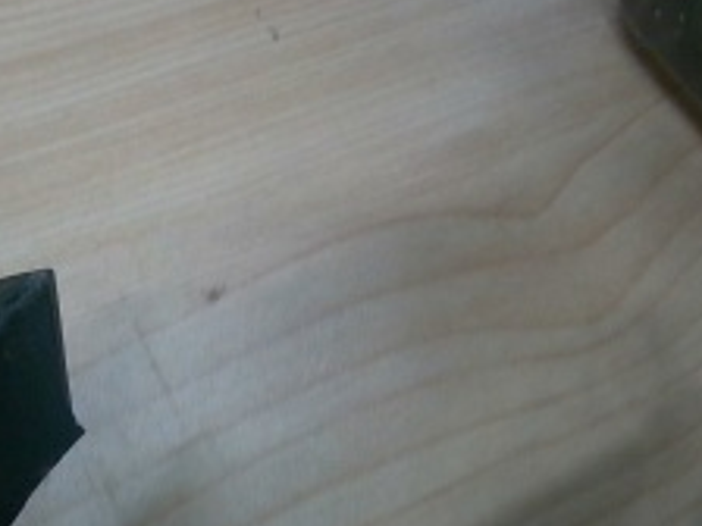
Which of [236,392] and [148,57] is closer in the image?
[236,392]

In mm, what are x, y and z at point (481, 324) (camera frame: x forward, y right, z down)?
(131, 25, 12)

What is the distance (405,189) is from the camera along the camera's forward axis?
145 millimetres

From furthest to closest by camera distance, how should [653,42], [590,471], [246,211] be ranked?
1. [653,42]
2. [246,211]
3. [590,471]

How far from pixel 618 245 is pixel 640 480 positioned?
4.7 centimetres

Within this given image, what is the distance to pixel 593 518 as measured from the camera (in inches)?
4.50

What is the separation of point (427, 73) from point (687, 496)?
103 millimetres

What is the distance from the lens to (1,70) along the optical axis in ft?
0.52

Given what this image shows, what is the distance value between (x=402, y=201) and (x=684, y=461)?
0.235 ft

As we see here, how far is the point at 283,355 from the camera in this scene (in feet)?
0.42

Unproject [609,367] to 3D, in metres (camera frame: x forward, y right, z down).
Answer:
(0.127, 0.048, 0.020)

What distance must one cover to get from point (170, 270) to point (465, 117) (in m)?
0.07

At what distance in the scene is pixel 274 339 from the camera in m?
0.13

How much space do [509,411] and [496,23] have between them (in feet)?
0.32

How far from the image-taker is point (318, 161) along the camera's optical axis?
0.15 m

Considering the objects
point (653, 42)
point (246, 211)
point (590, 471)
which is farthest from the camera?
point (653, 42)

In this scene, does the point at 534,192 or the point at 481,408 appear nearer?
the point at 481,408

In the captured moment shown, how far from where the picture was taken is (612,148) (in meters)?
0.15

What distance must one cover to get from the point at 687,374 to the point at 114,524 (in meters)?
0.11

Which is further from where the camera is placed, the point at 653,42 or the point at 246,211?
the point at 653,42

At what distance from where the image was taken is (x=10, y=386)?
74mm

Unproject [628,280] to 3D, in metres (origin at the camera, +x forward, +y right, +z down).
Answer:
(0.136, 0.055, 0.003)

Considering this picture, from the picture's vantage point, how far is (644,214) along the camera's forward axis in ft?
0.47
